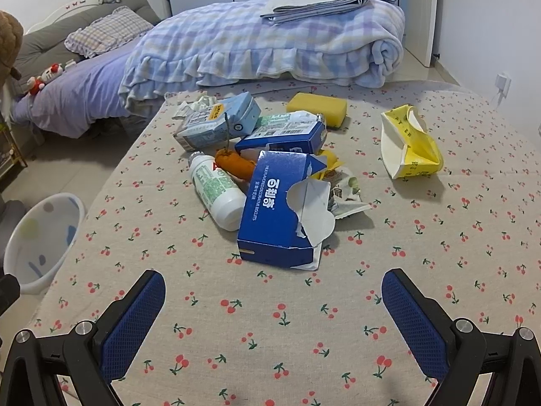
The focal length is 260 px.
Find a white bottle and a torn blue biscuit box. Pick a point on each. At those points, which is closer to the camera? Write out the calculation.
White bottle: pixel (218, 191), depth ≈ 24.8 cm
Torn blue biscuit box: pixel (286, 221), depth ≈ 21.7 cm
Depths: 21.7 < 24.8
Closer to the camera: torn blue biscuit box
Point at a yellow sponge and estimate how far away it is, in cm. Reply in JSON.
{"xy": [332, 107], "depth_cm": 37.0}
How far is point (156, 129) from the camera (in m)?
0.42
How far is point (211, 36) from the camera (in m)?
0.47
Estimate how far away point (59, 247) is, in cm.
36.7
